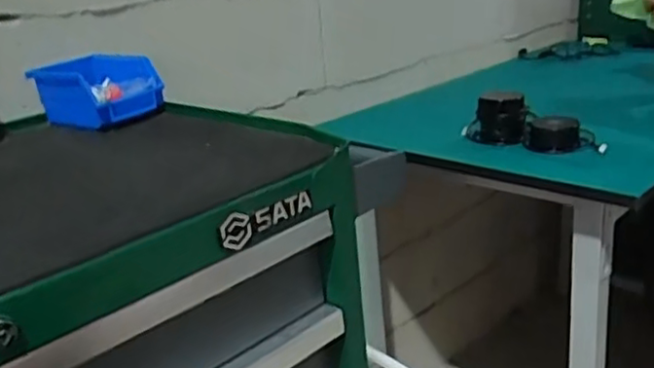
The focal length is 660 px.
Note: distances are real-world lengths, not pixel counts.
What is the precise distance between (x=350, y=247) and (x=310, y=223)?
2.48 inches

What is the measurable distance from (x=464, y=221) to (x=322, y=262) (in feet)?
3.415

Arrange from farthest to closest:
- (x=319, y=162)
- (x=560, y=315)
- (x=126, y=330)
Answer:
(x=560, y=315) > (x=319, y=162) > (x=126, y=330)

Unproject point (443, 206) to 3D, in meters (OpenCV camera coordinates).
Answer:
(0.279, 0.055, 1.585)

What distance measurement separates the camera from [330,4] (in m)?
1.317

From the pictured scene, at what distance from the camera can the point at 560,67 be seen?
1526 mm

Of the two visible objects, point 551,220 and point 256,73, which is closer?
point 256,73

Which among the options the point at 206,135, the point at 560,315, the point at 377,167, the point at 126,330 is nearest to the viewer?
the point at 126,330

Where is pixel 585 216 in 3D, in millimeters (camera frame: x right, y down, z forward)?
(352, 44, 900)

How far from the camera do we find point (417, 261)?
5.467 feet

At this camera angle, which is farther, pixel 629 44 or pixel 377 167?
pixel 629 44

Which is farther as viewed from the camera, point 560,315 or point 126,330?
point 560,315

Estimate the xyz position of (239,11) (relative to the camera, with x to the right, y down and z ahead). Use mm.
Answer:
(-155, -306, 1173)

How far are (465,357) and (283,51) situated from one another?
40.02 inches

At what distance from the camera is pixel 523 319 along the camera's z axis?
179.7 centimetres

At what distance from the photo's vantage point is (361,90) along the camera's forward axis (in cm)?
141.6

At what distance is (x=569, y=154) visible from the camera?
970mm

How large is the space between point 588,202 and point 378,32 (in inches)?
28.36

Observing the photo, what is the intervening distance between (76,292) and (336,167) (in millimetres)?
262

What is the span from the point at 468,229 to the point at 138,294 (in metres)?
1.252

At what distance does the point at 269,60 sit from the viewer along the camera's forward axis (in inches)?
47.93

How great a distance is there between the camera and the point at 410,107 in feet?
4.486

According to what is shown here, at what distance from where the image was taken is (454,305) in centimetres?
174.4
